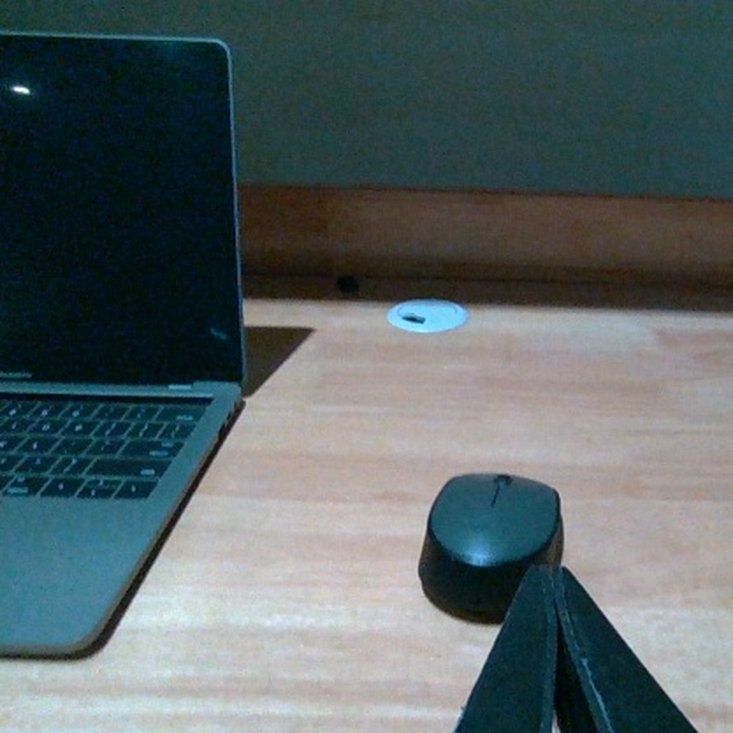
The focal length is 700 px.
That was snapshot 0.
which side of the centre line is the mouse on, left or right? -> right
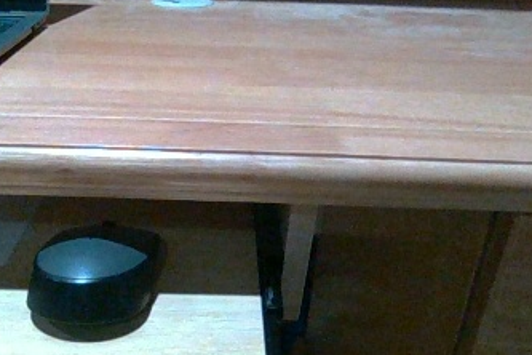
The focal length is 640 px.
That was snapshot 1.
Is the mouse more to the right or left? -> left
